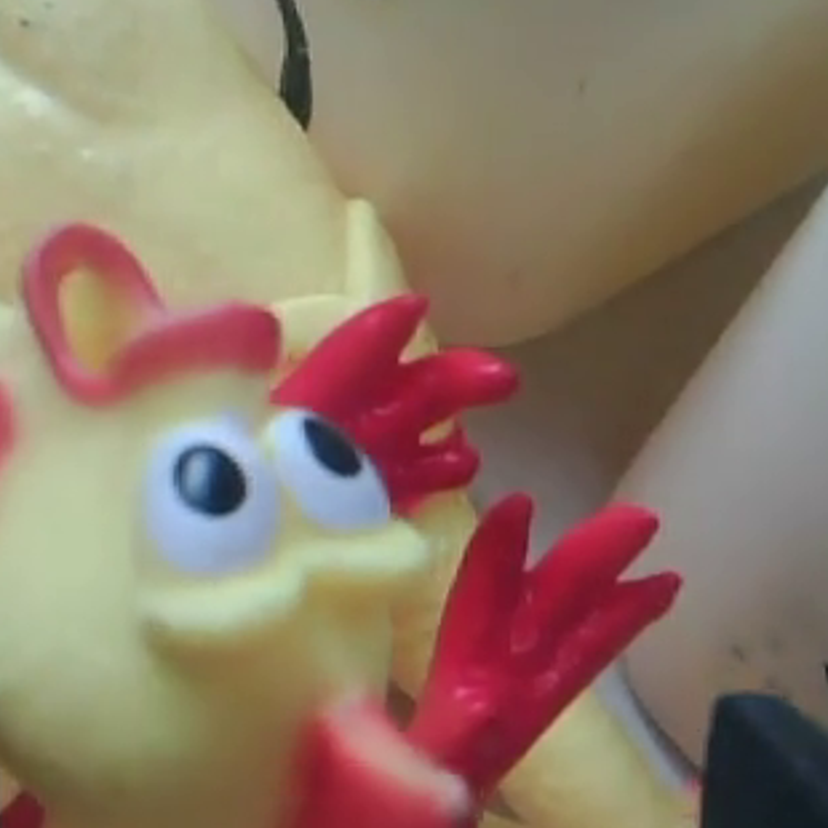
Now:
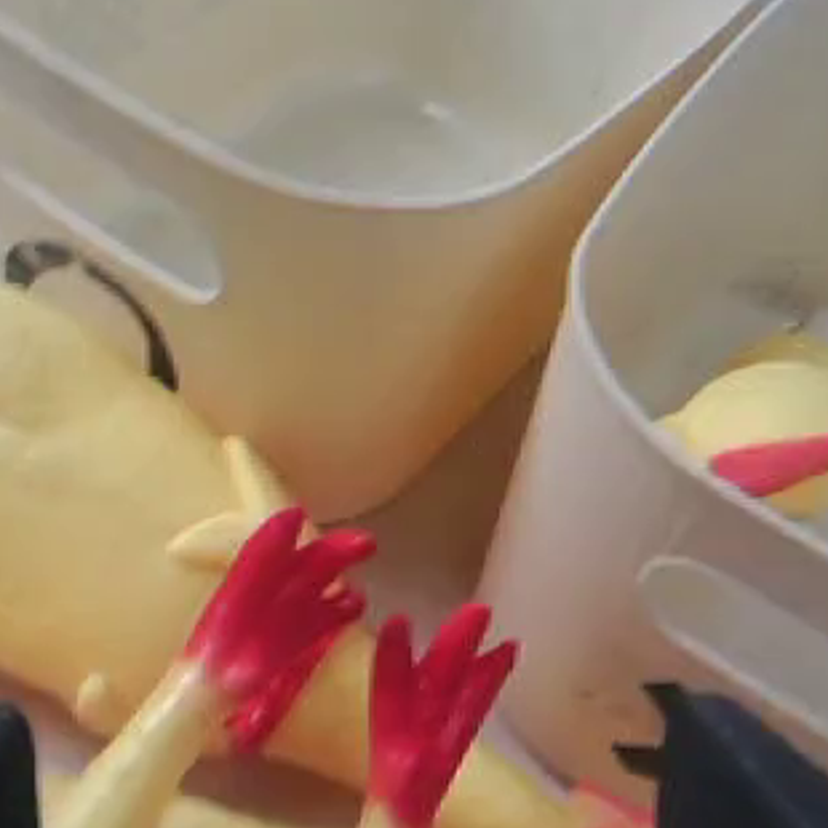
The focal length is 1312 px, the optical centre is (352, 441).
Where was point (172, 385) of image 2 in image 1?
[301, 116]
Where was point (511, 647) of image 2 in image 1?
[669, 583]
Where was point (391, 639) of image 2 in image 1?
[501, 525]
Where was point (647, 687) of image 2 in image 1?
out of view
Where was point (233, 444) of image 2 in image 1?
[358, 210]
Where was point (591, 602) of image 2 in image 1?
[795, 540]
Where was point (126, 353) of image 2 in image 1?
[253, 57]
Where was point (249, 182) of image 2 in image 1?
out of view
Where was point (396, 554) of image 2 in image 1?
[537, 407]
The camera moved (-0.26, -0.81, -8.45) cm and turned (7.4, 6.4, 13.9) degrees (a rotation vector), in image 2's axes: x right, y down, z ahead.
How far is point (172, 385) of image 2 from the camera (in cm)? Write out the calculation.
Match in image 1: (301, 116)
Lens distortion: small
With the camera's turn undone = (301, 116) rotated by (-7.4, -6.4, -13.9) degrees = (101, 326)
Parallax in x = 101 - 172 = -71 px
Pixels from centre = 101 - 352 = -251 px
Depth = (focal length * move right - pixels from centre * move ahead) / parallax = (1312 * (-0.26) - (-251) * (-8.45)) / (-71) = (-341.12 - 2120.95) / (-71) = -2462.07 / (-71) = 34.7 cm
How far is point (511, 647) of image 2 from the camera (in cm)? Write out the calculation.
Match in image 1: (669, 583)
Lens distortion: small
With the camera's turn undone = (669, 583) rotated by (-7.4, -6.4, -13.9) degrees = (568, 688)
Parallax in x = 568 - 511 = 57 px
Pixels from centre = 568 - 352 = 216 px
Depth = (focal length * move right - pixels from centre * move ahead) / parallax = (1312 * (-0.26) - 216 * (-8.45)) / 57 = (-341.12 - (-1825.2)) / 57 = 1484.08 / 57 = 26.0 cm
